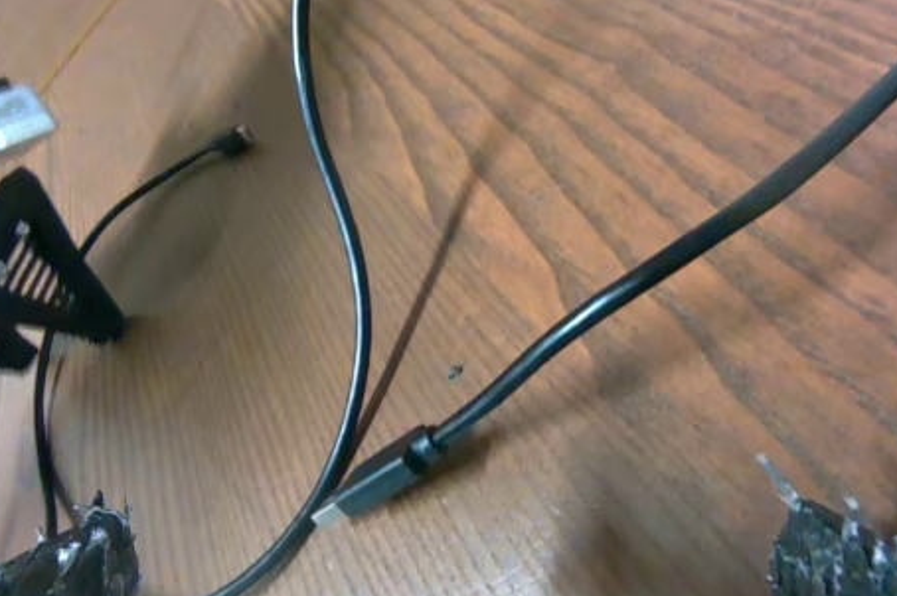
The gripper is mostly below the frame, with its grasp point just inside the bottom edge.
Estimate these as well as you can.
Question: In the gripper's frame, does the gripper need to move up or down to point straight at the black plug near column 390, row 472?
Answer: down

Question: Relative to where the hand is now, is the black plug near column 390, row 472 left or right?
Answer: left

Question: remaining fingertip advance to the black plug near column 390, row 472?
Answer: 56 mm

